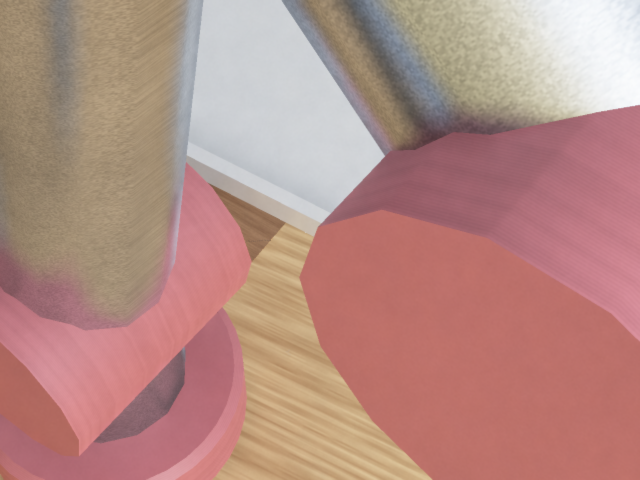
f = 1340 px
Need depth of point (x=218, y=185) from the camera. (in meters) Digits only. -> 0.692
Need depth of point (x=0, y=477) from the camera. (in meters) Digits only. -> 0.605
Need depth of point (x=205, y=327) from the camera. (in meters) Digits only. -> 0.607
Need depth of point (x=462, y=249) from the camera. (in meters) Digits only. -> 0.200
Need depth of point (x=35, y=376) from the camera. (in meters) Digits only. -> 0.477
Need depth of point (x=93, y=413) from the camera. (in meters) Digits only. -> 0.499
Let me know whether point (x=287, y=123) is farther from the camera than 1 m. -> No
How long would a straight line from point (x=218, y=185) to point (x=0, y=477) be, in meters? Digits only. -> 0.185
